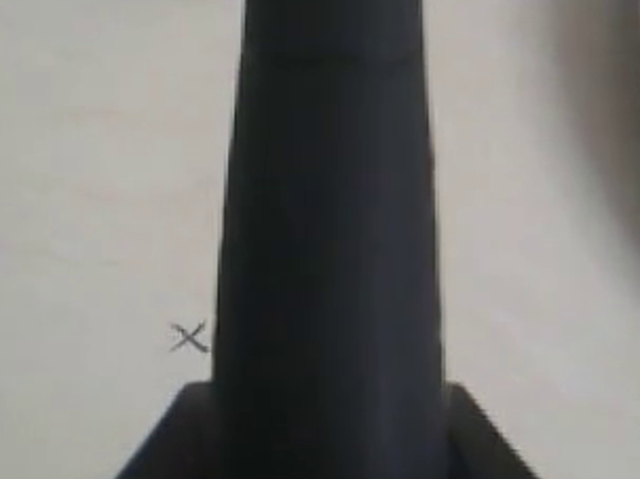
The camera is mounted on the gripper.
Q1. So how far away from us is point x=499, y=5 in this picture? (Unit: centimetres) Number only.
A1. 25.5

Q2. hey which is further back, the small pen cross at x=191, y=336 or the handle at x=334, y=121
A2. small pen cross

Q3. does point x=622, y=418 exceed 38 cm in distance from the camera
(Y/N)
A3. N.

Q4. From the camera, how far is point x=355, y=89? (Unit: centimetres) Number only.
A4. 9.4

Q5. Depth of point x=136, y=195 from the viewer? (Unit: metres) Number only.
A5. 0.244

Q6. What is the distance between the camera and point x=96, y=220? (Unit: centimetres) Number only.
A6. 24.3

